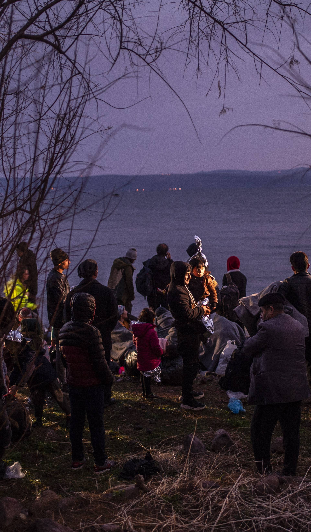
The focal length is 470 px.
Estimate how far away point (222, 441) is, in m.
4.652
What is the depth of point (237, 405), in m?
5.824
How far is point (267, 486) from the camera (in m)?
3.572
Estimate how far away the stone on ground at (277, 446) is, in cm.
462.1
